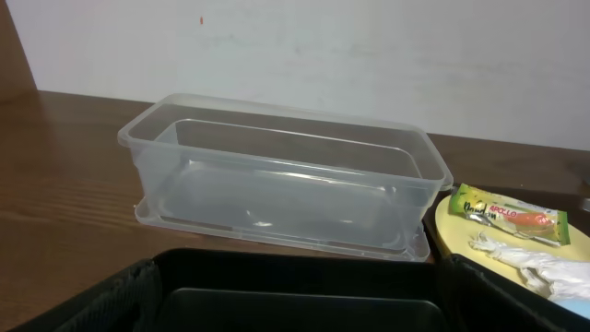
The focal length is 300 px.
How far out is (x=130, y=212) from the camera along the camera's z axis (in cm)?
34.3

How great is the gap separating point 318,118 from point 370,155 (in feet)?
0.270

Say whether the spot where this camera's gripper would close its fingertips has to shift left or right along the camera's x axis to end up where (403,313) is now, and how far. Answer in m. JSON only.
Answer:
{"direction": "right", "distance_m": 0.096}

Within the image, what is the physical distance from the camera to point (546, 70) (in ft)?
1.768

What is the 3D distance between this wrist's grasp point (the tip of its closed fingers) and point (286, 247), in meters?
0.230

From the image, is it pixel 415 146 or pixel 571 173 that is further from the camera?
pixel 571 173

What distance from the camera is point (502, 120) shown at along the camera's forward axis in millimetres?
592

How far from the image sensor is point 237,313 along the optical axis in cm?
25.1

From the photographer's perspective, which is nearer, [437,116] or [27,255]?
[27,255]

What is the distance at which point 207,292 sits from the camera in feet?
0.867

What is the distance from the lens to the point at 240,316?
24.8 cm

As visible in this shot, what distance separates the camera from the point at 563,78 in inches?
21.48

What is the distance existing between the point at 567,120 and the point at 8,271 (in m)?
0.878

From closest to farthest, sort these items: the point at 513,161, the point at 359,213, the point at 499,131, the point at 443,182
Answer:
the point at 443,182 < the point at 359,213 < the point at 513,161 < the point at 499,131

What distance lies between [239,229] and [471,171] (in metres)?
0.397

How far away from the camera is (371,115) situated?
0.598 m

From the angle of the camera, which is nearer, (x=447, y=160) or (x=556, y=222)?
(x=556, y=222)

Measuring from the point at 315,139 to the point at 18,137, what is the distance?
1.516ft

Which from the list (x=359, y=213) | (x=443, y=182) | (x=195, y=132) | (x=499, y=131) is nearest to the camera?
(x=443, y=182)

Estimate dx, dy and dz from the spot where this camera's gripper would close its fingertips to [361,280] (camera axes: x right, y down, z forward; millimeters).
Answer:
(59, 69, 175)

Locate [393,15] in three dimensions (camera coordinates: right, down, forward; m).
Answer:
(0.162, -0.256, 0.502)

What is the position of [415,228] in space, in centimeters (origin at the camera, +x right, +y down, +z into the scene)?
(12.3, 6.4, 31.2)

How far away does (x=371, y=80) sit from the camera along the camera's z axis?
1.842 ft

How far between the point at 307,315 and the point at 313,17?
46.0 centimetres

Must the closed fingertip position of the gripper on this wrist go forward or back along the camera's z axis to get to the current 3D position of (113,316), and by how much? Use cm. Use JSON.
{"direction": "back", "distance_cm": 1.8}

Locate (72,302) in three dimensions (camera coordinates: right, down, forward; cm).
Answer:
(-5.2, 3.1, 6.8)
